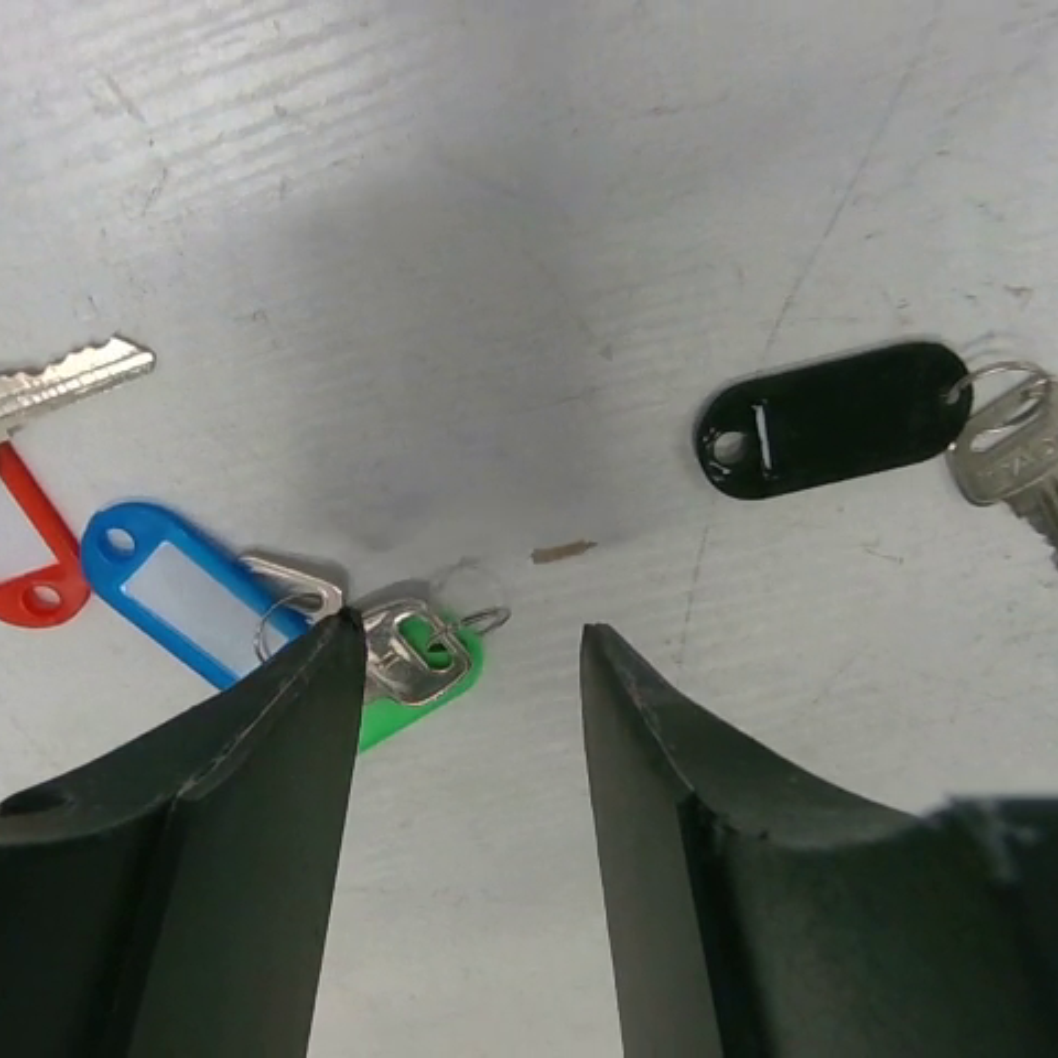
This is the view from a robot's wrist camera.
**I'd like to know the width of the black-tagged key.**
About 22 mm across.

**Range to the black-tagged key?**
Around 152 mm.

**how big is the black-tagged key lengthwise**
Best guess, 48 mm.

